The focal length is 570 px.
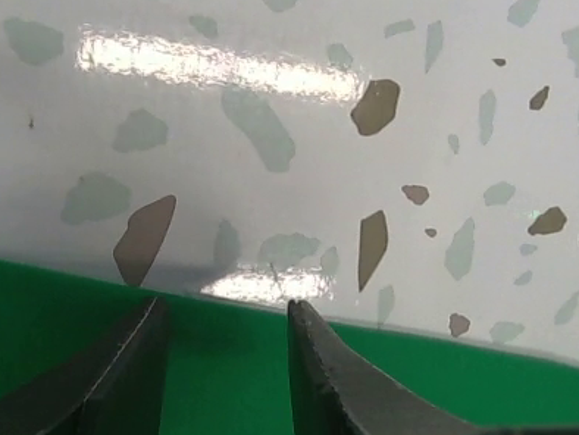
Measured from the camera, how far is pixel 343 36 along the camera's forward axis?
16.5 centimetres

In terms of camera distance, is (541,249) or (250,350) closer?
(250,350)

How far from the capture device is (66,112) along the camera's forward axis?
138 millimetres

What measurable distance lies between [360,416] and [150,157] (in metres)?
0.096

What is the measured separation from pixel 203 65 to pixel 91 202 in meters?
0.046

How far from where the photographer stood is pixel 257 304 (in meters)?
0.174

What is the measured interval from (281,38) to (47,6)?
61mm

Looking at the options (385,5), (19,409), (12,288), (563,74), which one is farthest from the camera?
(563,74)

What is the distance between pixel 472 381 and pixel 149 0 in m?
0.165

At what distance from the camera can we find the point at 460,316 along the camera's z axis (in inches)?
8.34

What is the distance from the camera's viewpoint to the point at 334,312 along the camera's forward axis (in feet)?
0.614

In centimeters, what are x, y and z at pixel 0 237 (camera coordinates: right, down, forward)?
(-7.2, 0.5, 13.8)

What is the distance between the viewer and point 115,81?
0.463ft

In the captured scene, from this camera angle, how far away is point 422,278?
0.655 ft

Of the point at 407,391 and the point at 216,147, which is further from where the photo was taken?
the point at 216,147

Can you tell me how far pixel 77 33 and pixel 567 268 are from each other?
0.198 meters

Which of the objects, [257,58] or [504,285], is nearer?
[257,58]

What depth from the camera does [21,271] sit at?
0.141m

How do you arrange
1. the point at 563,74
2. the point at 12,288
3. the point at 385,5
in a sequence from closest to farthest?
the point at 12,288, the point at 385,5, the point at 563,74

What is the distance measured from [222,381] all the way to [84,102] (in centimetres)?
8.8

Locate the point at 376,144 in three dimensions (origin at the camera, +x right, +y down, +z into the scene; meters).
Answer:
(0.027, -0.022, 0.179)

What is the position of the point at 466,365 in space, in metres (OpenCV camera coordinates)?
(0.063, 0.053, 0.207)

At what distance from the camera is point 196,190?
157 mm
